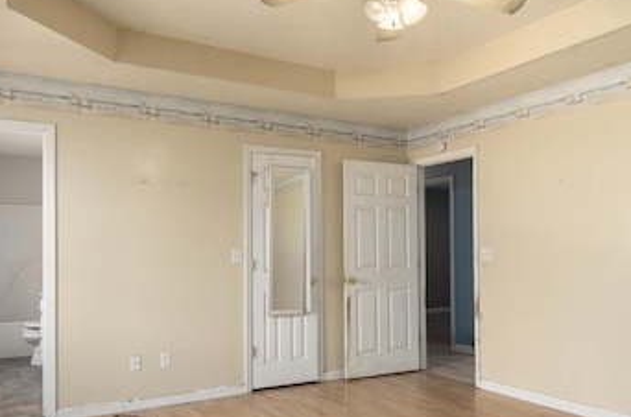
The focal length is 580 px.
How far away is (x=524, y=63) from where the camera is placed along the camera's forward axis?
3750 mm

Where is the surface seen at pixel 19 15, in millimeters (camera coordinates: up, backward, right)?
(981, -3203, -1506)

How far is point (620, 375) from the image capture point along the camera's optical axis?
3.66 metres

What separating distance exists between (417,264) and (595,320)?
200 cm

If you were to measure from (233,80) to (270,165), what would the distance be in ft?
3.18

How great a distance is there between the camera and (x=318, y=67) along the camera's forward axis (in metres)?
4.63

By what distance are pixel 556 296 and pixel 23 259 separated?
19.4ft

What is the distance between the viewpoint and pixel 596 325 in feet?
12.6

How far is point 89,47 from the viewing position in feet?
12.0

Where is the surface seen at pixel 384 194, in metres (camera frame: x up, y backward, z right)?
(0.12, -5.48, 0.67)

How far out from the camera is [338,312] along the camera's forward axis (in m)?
5.30

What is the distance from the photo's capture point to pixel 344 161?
5.36 meters

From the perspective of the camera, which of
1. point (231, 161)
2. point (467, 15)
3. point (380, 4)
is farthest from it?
point (231, 161)

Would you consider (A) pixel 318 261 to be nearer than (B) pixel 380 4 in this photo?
No

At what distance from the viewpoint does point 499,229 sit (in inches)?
186

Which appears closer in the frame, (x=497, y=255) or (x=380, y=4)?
(x=380, y=4)

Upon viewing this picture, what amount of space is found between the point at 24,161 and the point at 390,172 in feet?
14.4

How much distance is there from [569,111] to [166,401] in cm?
372

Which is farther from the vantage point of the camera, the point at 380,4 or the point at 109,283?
the point at 109,283

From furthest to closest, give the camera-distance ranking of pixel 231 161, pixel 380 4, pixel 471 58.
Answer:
pixel 231 161 > pixel 471 58 > pixel 380 4

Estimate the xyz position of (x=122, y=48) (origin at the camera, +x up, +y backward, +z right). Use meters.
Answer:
(1.02, -3.95, -1.23)

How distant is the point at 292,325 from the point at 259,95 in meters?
1.96

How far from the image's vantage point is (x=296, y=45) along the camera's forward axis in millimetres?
4135
